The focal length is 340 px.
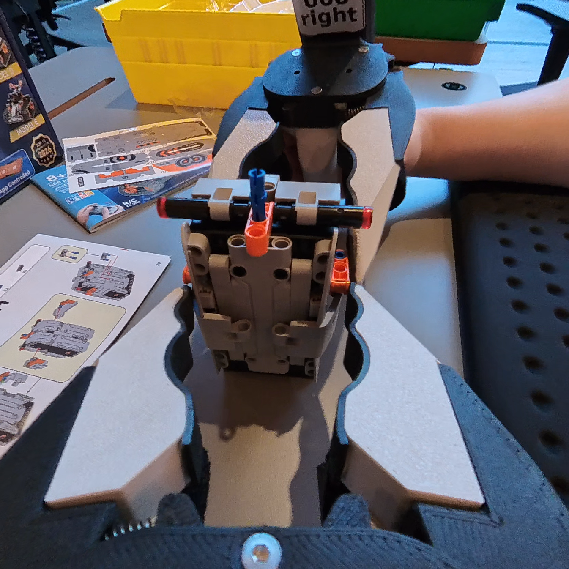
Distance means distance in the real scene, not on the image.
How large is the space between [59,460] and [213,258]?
8.3 centimetres

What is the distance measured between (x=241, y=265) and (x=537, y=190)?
30.4cm

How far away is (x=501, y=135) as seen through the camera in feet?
0.926

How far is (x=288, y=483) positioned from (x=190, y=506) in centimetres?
12.2

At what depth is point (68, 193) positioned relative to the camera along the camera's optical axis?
1.075 feet

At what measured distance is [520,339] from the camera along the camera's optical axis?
0.651 feet

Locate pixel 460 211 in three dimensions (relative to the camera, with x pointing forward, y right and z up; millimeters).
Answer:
(303, 148, 59)

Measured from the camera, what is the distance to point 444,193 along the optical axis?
1.128 feet

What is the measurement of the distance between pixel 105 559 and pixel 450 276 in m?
0.270

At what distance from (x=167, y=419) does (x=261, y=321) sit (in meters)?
0.079

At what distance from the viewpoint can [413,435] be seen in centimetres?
7.0

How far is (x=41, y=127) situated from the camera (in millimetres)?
353

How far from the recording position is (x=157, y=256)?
27.4 cm

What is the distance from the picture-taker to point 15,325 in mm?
220

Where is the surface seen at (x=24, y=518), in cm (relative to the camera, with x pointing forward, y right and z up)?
(5.3, -4.5, -4.0)

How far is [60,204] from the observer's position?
1.046 ft

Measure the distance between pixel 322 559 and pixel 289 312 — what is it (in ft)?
0.333

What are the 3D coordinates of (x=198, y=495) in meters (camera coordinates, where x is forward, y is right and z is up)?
(0.152, -0.041, -0.102)
